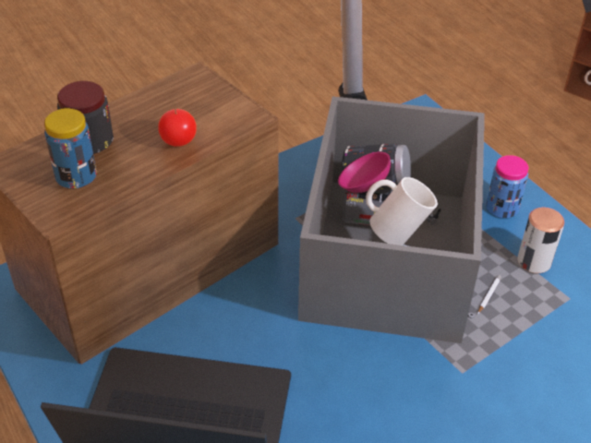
Straight-line distance, the mug at (x=401, y=209) to the spot at (x=166, y=105)?
around 1.5 feet
Which is further into the scene, the bowl at (x=365, y=172) or the jar at (x=69, y=148)?
the bowl
Depth-wise, the spot at (x=584, y=213) or the mug at (x=401, y=209): which comes first?
the mug at (x=401, y=209)
